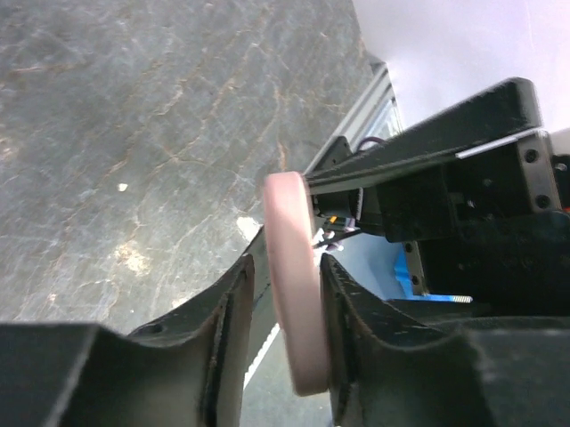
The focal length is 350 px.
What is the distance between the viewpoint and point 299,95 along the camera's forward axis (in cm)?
46.1

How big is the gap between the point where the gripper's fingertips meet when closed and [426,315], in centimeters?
7.2

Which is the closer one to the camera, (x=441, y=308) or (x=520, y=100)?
(x=520, y=100)

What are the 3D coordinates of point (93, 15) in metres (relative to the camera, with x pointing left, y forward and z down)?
(0.149, 0.261, -0.151)

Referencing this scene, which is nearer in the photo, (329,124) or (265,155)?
(265,155)

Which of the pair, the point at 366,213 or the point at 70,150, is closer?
the point at 70,150

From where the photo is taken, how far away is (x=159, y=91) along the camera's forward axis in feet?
1.01

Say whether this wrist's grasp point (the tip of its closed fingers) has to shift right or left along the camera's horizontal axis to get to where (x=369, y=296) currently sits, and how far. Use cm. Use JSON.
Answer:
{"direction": "right", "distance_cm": 2.3}

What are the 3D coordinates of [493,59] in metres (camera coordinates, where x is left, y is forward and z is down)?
(-0.326, 0.552, -0.249)

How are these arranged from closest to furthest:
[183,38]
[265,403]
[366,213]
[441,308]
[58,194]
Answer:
[441,308]
[58,194]
[183,38]
[366,213]
[265,403]

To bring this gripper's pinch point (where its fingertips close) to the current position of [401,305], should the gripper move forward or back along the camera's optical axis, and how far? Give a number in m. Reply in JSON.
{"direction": "forward", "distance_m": 0.031}

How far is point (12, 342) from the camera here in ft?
0.11

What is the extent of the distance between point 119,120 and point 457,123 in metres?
0.25

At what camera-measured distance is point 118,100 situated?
28.1 cm

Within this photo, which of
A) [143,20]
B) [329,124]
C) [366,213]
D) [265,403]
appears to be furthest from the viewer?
[329,124]

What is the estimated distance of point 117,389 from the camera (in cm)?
3.5

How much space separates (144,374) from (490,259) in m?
0.17

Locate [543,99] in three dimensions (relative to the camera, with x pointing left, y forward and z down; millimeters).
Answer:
(-414, 563, -189)

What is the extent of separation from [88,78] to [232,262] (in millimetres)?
224

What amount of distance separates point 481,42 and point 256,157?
0.42m

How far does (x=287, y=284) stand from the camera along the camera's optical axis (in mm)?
112

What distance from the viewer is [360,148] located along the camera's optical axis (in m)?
0.60

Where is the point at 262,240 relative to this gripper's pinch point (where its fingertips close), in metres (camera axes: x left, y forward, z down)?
(0.033, 0.280, 0.013)

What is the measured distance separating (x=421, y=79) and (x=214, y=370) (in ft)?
2.24

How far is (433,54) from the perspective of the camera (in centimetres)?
59.1

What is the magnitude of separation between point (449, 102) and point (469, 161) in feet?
1.81

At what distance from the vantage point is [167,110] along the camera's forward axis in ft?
1.04
